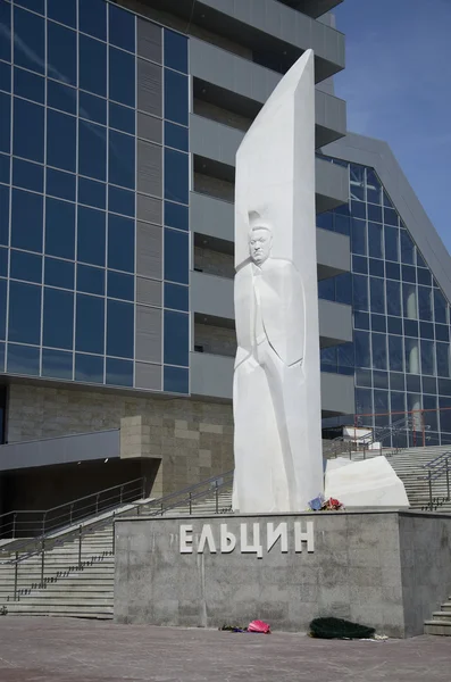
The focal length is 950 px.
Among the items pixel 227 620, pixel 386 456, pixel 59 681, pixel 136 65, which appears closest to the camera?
pixel 59 681

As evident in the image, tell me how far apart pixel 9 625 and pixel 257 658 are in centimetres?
740

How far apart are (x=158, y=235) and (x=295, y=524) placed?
1024 inches

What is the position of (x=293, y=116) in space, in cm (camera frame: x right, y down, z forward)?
(148, -486, 2053)

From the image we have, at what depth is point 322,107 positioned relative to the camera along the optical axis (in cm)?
5075

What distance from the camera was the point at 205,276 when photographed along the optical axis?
4300 centimetres

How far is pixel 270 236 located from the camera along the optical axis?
20.3 m

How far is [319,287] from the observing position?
179 ft

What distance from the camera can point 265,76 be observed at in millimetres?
48031

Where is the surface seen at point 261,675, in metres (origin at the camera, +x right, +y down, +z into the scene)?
(0.43, 3.98, 11.26)

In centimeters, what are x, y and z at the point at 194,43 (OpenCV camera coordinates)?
(-146, -1416, 4516)

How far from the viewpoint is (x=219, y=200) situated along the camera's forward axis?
44562mm

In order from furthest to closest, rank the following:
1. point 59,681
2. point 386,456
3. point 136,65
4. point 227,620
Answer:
point 136,65
point 386,456
point 227,620
point 59,681

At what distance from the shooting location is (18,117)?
37.9 m

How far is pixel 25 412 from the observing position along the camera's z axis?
1492 inches

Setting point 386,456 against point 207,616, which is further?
point 386,456

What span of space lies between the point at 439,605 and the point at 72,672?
8041mm

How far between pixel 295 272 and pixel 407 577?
6.90 meters

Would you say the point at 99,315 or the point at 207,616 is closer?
the point at 207,616

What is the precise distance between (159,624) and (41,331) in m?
20.2

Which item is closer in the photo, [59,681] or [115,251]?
[59,681]

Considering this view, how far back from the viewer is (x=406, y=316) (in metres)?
57.5

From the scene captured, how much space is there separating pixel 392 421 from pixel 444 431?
2.93m
